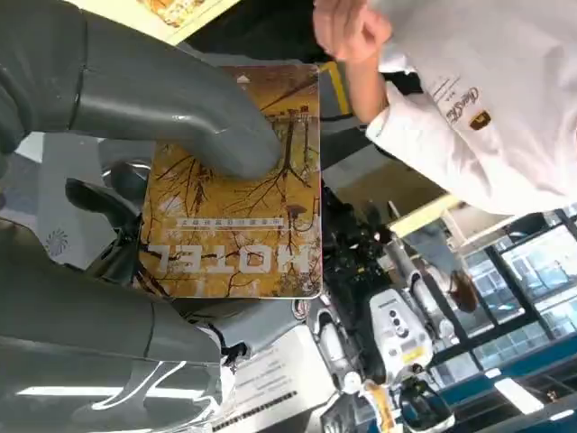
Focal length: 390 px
Q1. From the viewpoint of this shot, is the spot at (359, 269) under 3 metres away?
A1. yes

Q2. How far does the spot at (14, 192) sit from the spot at (252, 382)?
A2. 6.66 metres

Q3. how far is it the spot at (16, 200) to the spot at (393, 369)
A3. 1.91 metres

Q4. Is the spot at (14, 192) less than 3.8 metres out from the lens?
A4. yes

Q5. Which object, the spot at (393, 369) or the spot at (256, 406), has more distance to the camera?
A5. the spot at (256, 406)

Q6. Hey, which is nearer the camera, the spot at (16, 200) or the spot at (252, 382)?
A6. the spot at (16, 200)

Q7. What is the Euclidean distance between the spot at (359, 269) and the spot at (256, 406)?
A7. 6.46 metres

